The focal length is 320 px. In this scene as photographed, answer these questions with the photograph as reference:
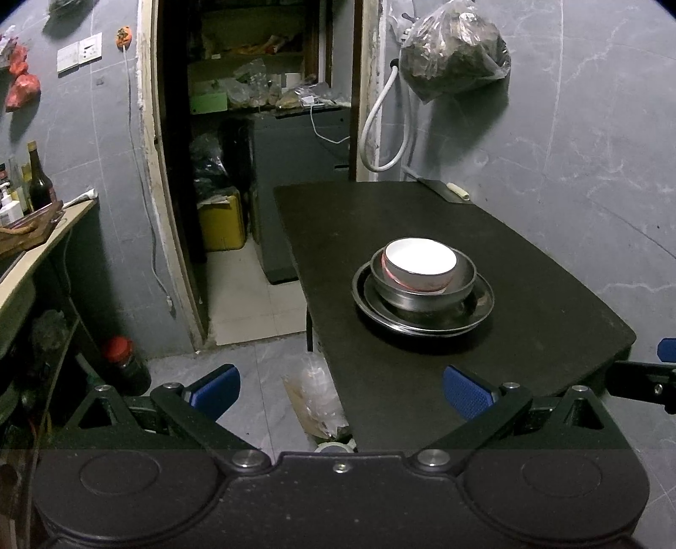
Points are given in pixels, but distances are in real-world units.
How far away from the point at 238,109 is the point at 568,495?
2301 mm

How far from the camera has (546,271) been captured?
1.583 ft

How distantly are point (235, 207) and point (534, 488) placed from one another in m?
1.97

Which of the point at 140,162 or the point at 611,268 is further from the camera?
the point at 140,162

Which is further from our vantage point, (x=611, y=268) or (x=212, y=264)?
(x=212, y=264)

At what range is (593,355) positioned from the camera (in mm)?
309

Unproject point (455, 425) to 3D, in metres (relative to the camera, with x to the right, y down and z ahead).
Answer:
(0.101, 0.122, 0.249)

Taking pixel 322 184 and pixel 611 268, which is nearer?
pixel 611 268

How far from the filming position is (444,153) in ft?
2.69

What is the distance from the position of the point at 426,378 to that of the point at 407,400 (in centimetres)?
3.5

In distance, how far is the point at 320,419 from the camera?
2.328 feet

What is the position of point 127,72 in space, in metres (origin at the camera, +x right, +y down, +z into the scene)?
(-0.646, -0.653, 0.608)

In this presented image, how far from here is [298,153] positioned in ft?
4.33

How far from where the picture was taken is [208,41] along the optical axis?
58.07 inches

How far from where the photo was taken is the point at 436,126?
82.0 cm

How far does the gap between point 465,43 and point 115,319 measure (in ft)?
4.75

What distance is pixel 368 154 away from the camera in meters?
1.05

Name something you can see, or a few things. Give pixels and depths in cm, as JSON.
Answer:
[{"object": "red-capped jar", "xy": [123, 359], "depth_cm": 96.2}, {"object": "open doorway", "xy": [253, 168], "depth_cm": 136.2}, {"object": "full bag", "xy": [456, 50], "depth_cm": 48.2}, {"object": "plastic bag", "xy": [312, 392], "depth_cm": 74.4}, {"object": "white bowl", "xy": [420, 263], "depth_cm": 33.9}, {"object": "steel bowl", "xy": [422, 286], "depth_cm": 33.2}]
